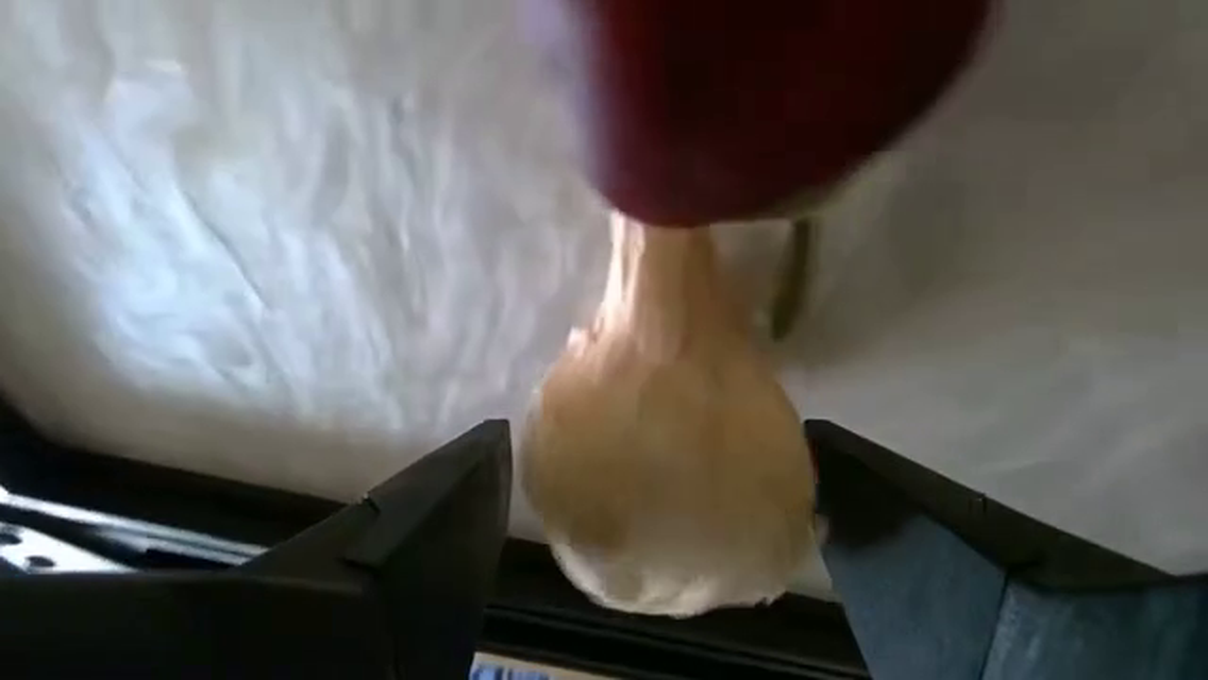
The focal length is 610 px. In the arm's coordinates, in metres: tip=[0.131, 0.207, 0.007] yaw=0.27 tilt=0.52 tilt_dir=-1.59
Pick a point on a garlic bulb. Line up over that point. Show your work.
Garlic bulb: pixel (669, 469)
Where the gripper would land: (671, 396)
Offset right in the picture ≈ 0.000 m
Offset up in the picture ≈ 0.028 m (as if seen from straight overhead; perspective puts the point's pixel below the landing spot)
Picture right, in the arm's axes = (cos(yaw), sin(yaw)) = (cos(0.27), sin(0.27)) = (0.964, 0.267)
Picture up, in the arm's axes = (-sin(yaw), cos(yaw)) = (-0.267, 0.964)
Move = offset right * picture right + offset up * picture up = 0.000 * (0.964, 0.267) + 0.028 * (-0.267, 0.964) = (-0.007, 0.027) m
Target = tip + move = (0.131, 0.207) + (-0.007, 0.027) = (0.124, 0.234) m
Length of the move = sqrt((-0.007)^2 + 0.027^2) = 0.028 m
Lined up already (within 0.02 m)? 0.028 >= 0.02, so no
